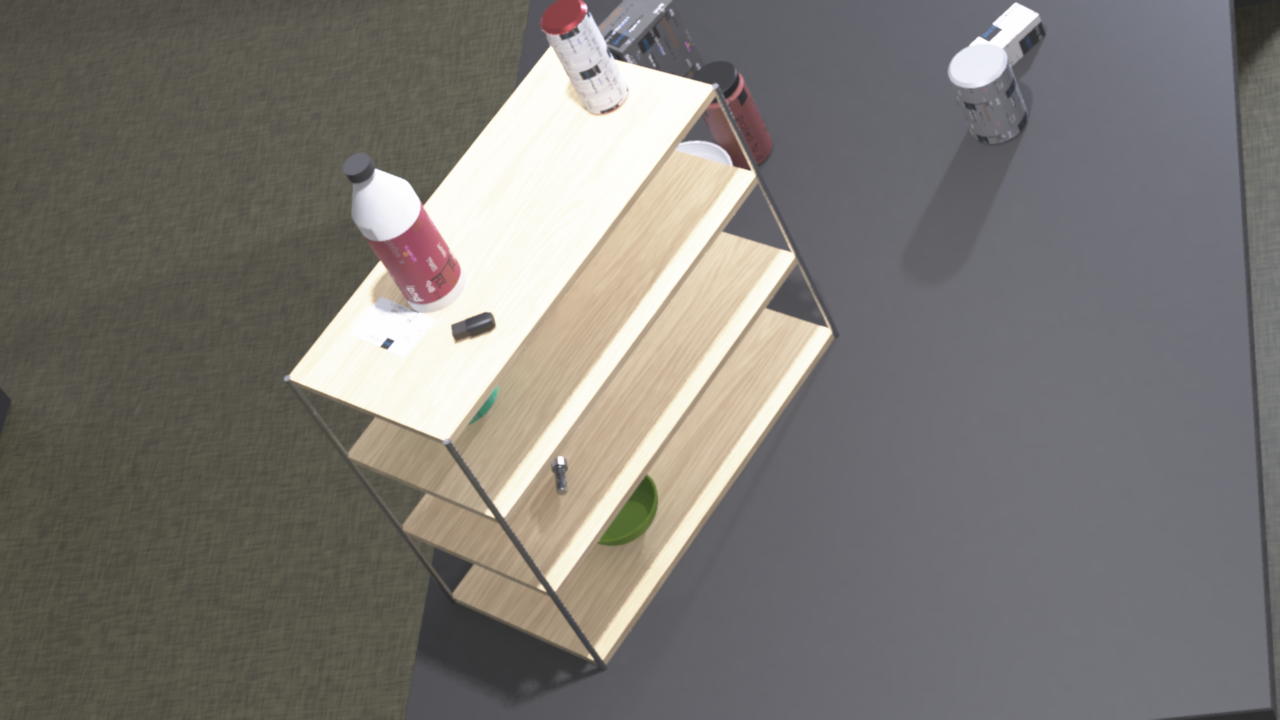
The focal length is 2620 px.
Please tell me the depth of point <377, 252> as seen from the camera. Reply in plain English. Around 8.9 feet.
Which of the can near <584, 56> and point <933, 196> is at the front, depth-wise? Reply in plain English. The can near <584, 56>, by the look of it.
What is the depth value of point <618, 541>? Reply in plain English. Approximately 9.8 feet.
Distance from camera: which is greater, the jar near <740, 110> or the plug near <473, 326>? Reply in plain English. The jar lies farther out.
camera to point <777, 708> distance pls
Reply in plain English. About 9.3 feet from the camera.
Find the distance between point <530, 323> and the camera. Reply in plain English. I'd say 8.9 feet.
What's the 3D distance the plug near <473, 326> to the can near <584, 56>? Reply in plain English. My estimate is 1.1 feet.
